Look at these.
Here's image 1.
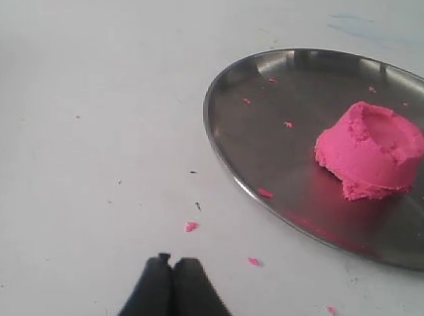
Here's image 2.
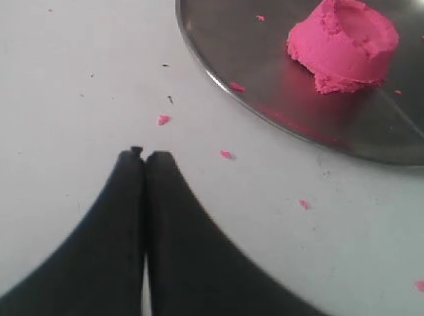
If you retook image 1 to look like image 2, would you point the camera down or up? down
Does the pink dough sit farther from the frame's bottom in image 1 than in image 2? no
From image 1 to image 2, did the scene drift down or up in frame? up
